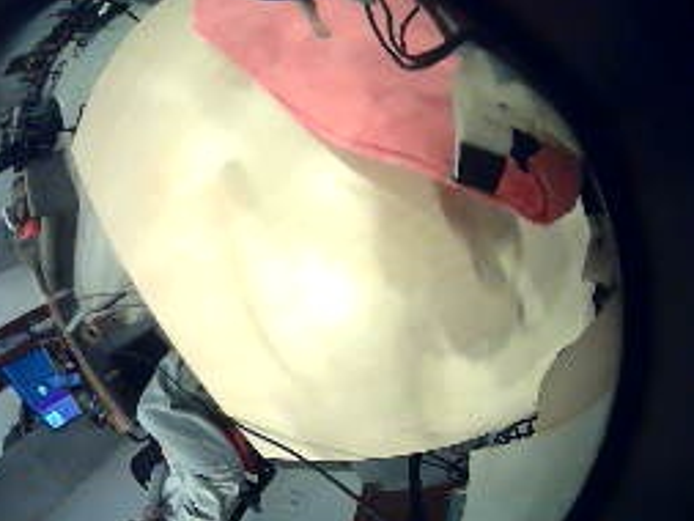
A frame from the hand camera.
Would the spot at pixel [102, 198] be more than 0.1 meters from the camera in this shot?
yes
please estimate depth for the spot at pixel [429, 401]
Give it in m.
approx. 0.179 meters
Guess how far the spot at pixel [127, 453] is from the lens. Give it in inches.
approx. 19.1 inches
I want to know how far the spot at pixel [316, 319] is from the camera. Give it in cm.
approx. 17.7 centimeters
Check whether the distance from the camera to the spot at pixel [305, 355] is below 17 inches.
yes
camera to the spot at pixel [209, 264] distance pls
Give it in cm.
approx. 17.7 centimeters
